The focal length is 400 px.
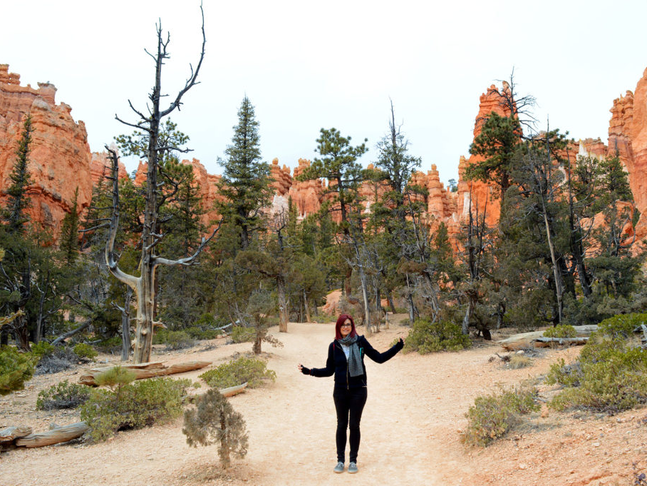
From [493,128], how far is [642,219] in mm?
15617

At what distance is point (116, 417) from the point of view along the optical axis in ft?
20.6

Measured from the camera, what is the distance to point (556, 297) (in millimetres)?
15269

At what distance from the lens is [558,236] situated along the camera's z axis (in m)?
15.3

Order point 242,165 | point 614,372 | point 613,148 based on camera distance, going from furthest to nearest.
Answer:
1. point 613,148
2. point 242,165
3. point 614,372

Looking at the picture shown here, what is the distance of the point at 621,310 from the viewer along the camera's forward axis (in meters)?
12.5

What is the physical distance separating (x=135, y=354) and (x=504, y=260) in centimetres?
1268

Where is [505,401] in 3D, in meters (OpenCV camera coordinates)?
(2.43, 2.10, 5.33)

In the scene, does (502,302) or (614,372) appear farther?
(502,302)

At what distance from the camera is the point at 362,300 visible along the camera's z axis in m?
23.8

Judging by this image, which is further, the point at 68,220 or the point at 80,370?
the point at 68,220

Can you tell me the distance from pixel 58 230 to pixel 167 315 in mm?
31166

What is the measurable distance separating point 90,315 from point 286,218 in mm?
29381

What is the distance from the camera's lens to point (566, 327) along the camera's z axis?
11.1 meters

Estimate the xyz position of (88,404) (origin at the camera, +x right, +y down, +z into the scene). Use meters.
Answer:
(-3.65, 2.50, 6.39)

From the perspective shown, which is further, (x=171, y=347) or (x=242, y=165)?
(x=242, y=165)

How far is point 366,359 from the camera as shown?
14691 millimetres

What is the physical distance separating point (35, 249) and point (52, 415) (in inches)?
478

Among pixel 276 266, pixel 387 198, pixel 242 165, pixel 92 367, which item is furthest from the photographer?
pixel 242 165

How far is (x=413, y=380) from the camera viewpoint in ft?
32.5

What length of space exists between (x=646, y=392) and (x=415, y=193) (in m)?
14.7

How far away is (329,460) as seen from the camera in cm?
493

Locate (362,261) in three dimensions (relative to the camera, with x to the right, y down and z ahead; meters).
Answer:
(2.14, 1.01, 22.09)
